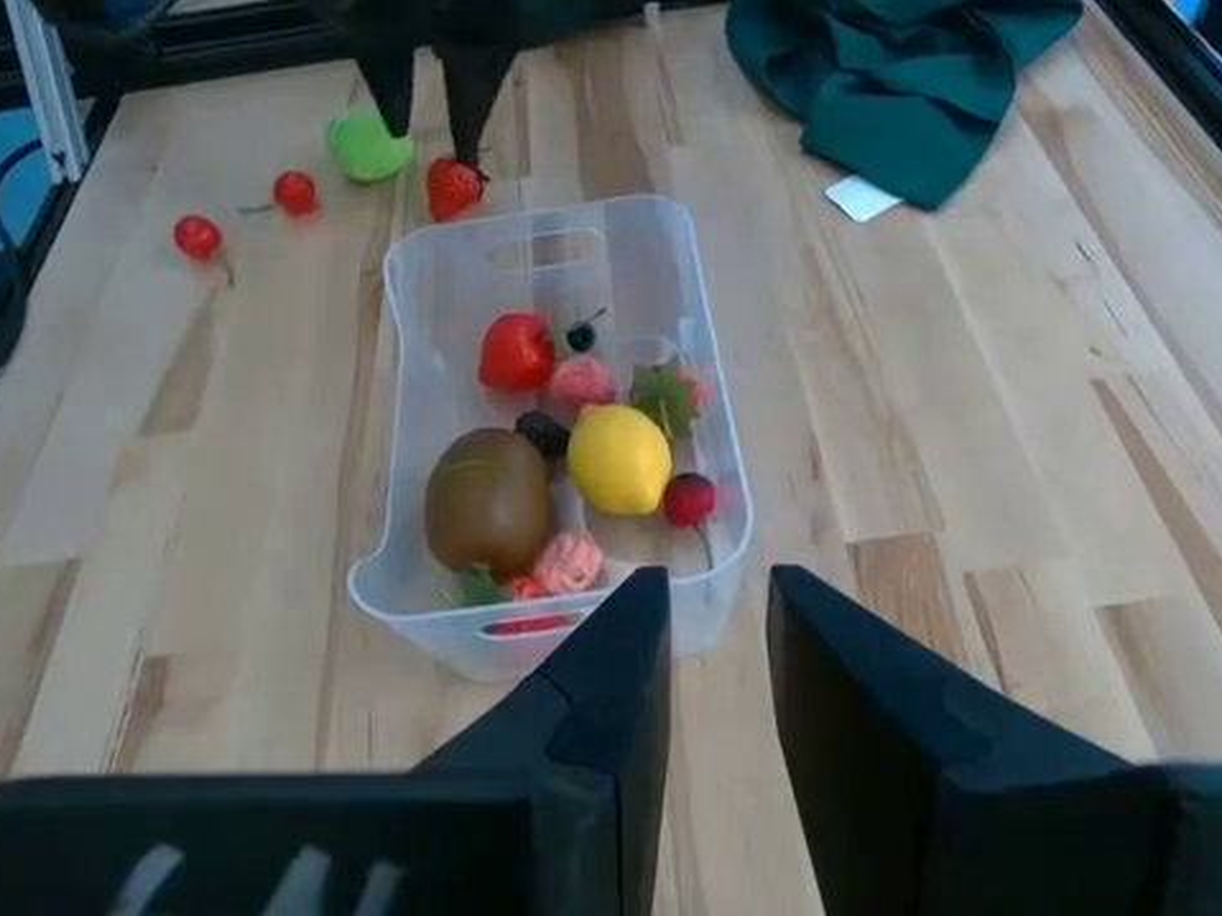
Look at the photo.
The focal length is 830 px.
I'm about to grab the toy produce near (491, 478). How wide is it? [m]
0.050 metres

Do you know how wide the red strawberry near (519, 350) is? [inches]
I'd estimate 1.4 inches.

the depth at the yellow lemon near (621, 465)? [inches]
13.4 inches from the camera.

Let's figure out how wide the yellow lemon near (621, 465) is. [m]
That'd be about 0.044 metres.

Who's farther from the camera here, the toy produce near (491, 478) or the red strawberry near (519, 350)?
The red strawberry is further away.

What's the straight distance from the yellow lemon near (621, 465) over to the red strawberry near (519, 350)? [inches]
Looks like 3.9 inches.

